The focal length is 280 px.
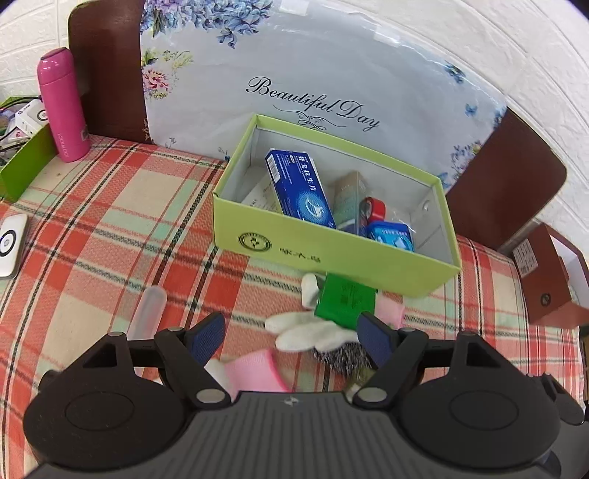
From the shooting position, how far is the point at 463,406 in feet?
0.159

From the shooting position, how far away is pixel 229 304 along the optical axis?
27.8 cm

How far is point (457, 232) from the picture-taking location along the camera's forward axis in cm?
42.7

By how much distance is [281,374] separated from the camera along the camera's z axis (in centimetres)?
25.3

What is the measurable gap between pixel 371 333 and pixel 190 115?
0.360 meters

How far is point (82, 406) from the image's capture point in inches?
1.74

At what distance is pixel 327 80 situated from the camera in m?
0.270

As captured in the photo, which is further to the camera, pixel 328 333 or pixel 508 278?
pixel 508 278

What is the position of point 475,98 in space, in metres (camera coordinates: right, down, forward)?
(0.225, -0.184, 0.238)

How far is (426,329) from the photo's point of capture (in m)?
0.315

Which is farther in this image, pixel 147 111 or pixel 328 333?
pixel 147 111

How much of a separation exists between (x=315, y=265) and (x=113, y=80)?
393 millimetres

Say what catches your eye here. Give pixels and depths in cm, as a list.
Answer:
- red tape roll [375, 210]: 32.2 cm
- open lime-green cardboard box [331, 254]: 27.4 cm
- flat green carton [344, 300]: 27.0 cm
- red-and-green plaid table [110, 221]: 28.9 cm
- white knitted glove [309, 331]: 25.5 cm
- small blue tin [390, 236]: 29.8 cm

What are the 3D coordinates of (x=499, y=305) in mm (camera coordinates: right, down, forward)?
(357, 95, 360)

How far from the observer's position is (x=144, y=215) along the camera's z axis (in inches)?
12.02

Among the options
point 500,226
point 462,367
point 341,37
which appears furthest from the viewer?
point 500,226

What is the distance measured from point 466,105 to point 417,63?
0.273ft

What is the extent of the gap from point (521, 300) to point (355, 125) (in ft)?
1.455
